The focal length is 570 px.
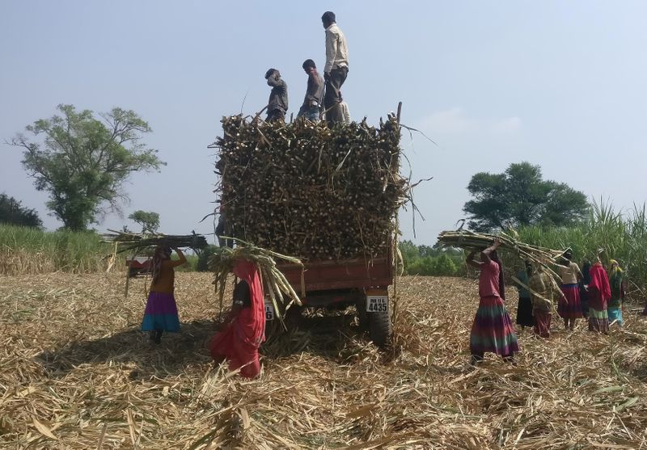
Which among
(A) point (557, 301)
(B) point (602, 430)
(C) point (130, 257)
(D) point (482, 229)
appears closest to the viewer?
(B) point (602, 430)

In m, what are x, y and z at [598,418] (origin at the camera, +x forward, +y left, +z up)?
(4.49, -2.16, -1.51)

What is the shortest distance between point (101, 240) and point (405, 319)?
4597mm

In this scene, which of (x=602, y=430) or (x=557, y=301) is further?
(x=557, y=301)

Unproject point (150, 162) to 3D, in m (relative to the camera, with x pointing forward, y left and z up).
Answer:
(56.22, 16.92, 6.10)

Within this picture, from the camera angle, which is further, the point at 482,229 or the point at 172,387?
the point at 482,229

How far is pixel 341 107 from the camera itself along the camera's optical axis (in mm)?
9891

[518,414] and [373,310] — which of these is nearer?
[518,414]

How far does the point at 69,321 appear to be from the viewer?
961cm

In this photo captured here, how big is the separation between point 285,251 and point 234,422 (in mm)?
3368

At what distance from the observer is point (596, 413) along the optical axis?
14.9 feet

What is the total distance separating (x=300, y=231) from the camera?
7.32 m

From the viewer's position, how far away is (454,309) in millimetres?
12719

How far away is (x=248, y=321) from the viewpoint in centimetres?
622

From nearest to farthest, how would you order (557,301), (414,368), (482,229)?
(414,368) → (557,301) → (482,229)

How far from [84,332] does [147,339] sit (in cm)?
112

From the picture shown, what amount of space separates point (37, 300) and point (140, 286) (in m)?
5.45

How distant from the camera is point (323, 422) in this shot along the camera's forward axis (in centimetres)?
490

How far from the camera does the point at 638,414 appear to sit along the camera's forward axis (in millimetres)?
4641

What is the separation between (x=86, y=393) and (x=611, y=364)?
579 centimetres

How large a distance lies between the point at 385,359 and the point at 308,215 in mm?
2168

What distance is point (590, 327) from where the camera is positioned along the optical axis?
35.0 feet

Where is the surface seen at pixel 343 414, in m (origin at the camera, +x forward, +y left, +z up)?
(5.05, -0.17, -1.67)
